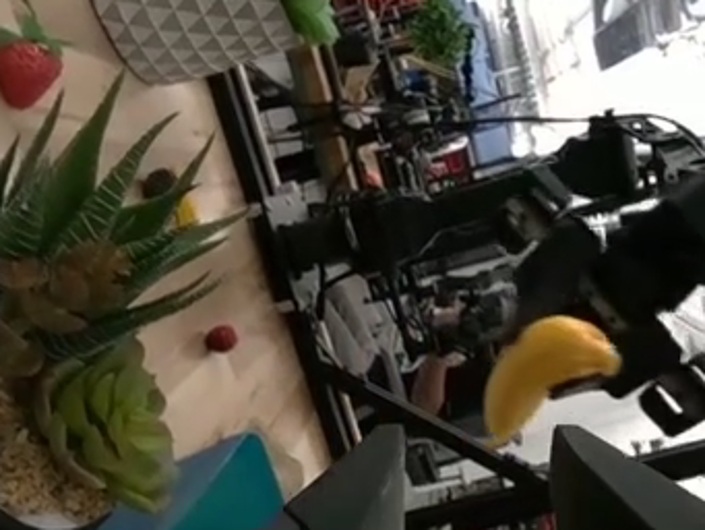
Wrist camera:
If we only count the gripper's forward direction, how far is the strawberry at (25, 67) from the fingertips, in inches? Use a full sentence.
In the gripper's forward direction, the gap from the tips to the strawberry at (25, 67) measures 10.4 inches.

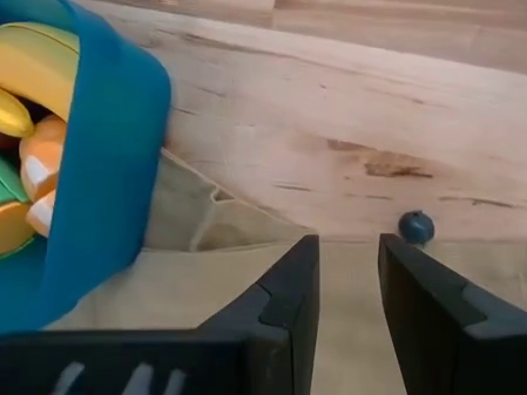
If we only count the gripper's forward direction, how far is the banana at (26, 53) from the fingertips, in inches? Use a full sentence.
In the gripper's forward direction, the gap from the tips to the banana at (26, 53) measures 3.0 inches.

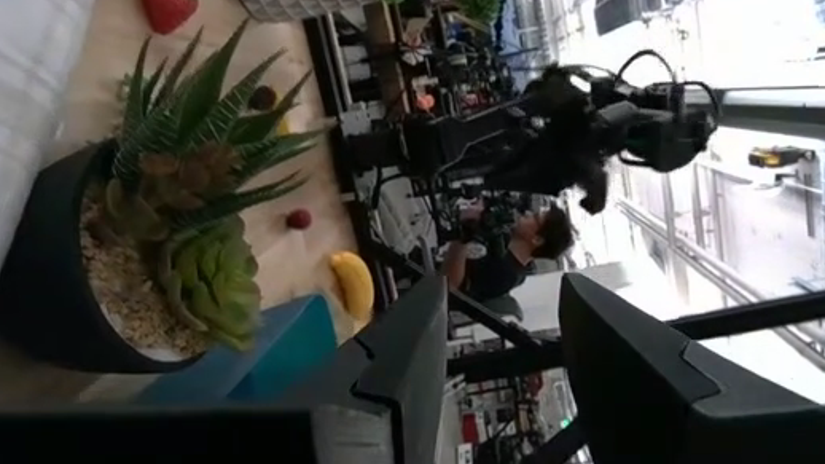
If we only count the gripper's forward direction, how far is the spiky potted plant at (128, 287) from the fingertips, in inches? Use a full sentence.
In the gripper's forward direction, the gap from the tips to the spiky potted plant at (128, 287) measures 3.0 inches.

